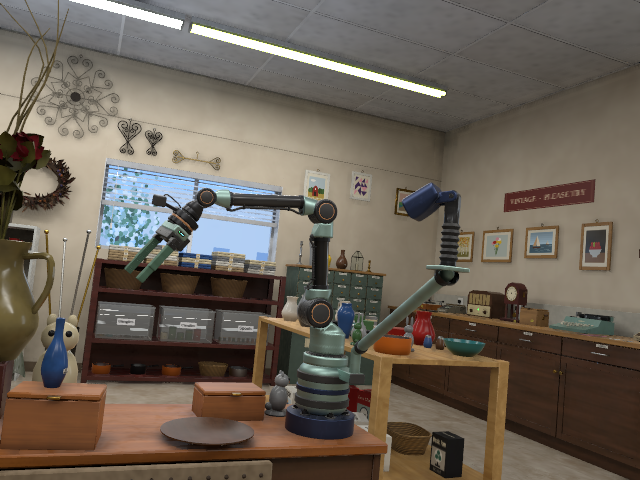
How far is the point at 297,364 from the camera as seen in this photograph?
555.7 centimetres

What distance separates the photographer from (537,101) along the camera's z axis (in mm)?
5404

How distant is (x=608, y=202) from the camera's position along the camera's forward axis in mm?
4521

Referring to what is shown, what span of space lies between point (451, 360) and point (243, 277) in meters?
3.499

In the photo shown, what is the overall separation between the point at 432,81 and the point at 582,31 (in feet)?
4.867

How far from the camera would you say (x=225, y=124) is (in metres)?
5.712

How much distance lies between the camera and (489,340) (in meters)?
4.718

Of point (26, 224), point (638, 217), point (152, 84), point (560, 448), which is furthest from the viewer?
point (152, 84)

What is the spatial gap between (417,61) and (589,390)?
9.744ft

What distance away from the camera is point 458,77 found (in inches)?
199.06

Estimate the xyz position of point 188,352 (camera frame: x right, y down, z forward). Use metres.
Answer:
(-1.307, 1.118, 5.430)

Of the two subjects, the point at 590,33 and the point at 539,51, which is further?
the point at 539,51

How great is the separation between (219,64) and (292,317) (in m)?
2.807

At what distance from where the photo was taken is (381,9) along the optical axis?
395.5 centimetres

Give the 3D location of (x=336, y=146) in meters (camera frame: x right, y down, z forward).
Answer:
(0.187, -1.062, 6.208)

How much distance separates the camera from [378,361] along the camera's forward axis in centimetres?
233.8

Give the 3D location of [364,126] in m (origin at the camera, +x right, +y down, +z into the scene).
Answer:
(0.518, -1.321, 6.358)

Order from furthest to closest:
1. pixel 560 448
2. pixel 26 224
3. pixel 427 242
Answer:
pixel 427 242 > pixel 26 224 > pixel 560 448

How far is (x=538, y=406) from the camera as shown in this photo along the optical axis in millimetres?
4128

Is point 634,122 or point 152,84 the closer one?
point 634,122

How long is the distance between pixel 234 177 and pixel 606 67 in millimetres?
3574

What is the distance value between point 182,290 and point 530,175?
3538 mm

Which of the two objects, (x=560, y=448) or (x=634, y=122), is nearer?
(x=560, y=448)
